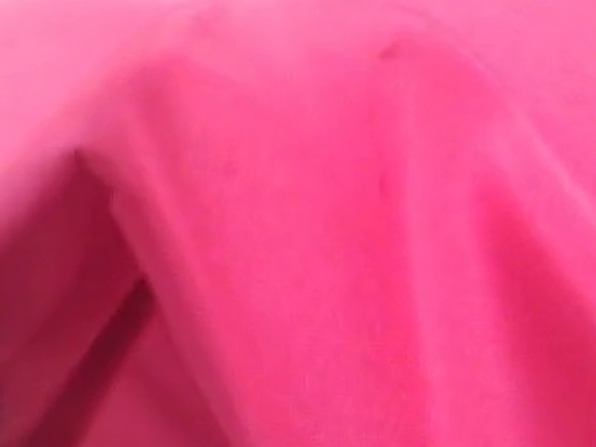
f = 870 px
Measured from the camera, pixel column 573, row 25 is 20.5 cm away.
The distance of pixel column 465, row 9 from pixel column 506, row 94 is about 2.4 cm.
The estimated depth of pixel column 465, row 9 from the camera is 21.4 cm.
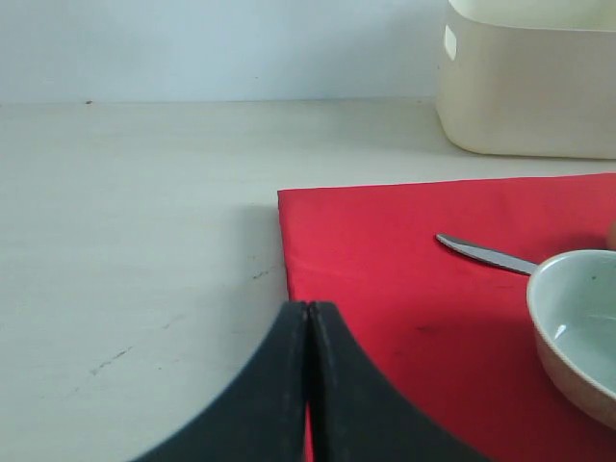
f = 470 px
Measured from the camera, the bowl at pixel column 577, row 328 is 30.9 cm away.
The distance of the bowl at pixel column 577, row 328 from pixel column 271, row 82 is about 46.3 cm.
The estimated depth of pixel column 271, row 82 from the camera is 63.2 cm.
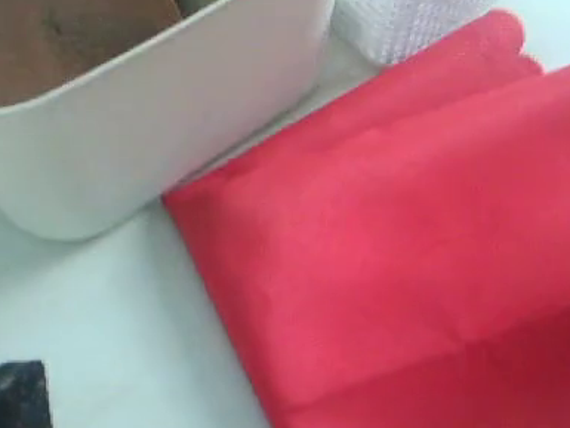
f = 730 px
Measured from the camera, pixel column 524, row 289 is 41.6 cm away.
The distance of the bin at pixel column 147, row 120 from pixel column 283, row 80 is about 10.2 cm.
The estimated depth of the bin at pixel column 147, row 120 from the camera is 36.0 cm.
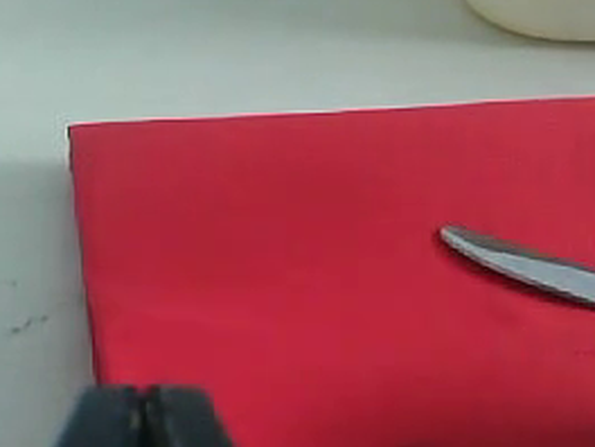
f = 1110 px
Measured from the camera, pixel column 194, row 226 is 39.2 cm away.
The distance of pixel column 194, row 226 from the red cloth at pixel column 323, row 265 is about 4.7 cm.
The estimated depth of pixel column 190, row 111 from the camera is 47.3 cm.
